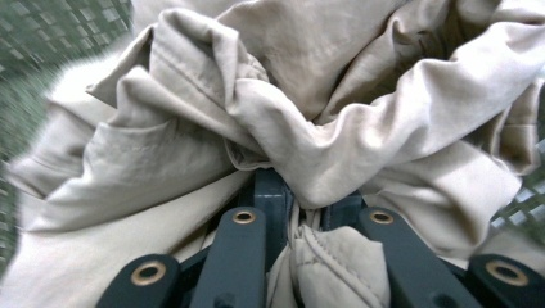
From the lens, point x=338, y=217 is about 9 cm away.
